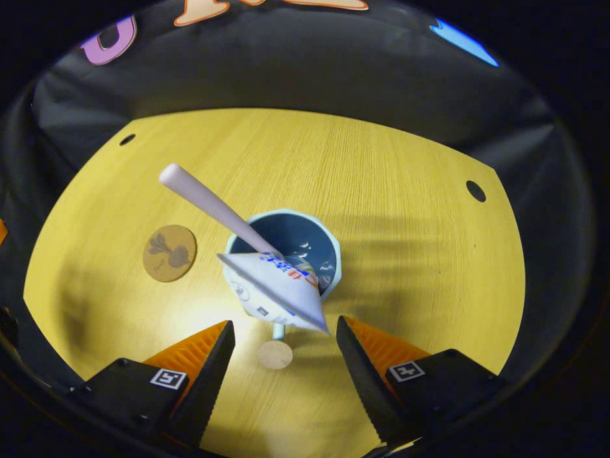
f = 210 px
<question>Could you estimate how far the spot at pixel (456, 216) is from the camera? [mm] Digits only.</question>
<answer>259</answer>
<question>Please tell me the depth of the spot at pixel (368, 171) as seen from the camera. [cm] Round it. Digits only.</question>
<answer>28</answer>
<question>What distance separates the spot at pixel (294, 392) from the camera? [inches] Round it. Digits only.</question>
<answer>6</answer>
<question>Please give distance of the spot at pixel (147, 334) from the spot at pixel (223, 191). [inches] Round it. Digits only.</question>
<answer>9</answer>
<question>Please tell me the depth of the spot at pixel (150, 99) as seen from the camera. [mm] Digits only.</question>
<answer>318</answer>
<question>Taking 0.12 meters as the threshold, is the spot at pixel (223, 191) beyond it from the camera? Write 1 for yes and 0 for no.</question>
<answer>1</answer>
